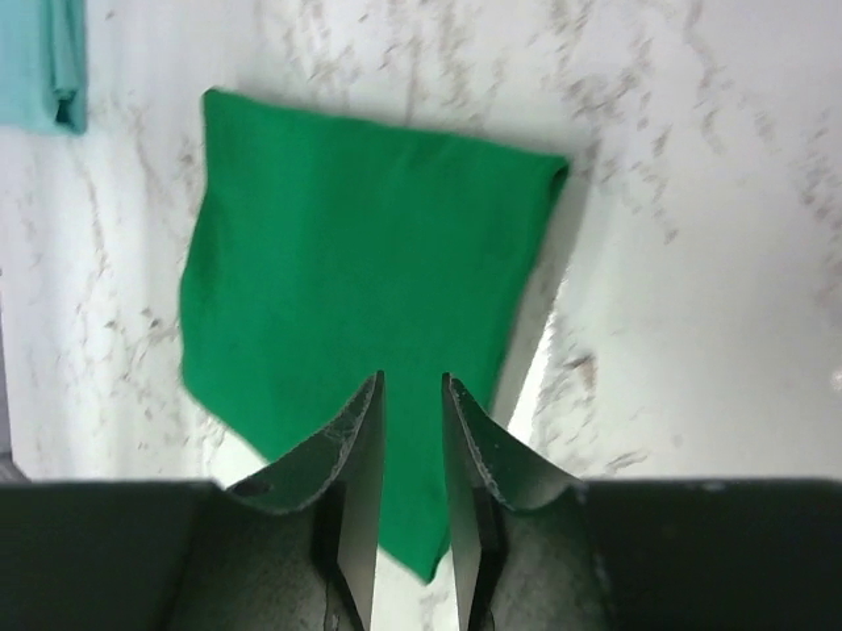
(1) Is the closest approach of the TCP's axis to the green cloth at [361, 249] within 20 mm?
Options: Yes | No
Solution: No
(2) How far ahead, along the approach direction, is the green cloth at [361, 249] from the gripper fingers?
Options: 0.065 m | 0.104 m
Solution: 0.104 m
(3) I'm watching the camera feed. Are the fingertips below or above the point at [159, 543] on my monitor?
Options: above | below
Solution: above
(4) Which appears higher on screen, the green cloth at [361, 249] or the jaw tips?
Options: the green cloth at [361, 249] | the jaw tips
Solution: the green cloth at [361, 249]
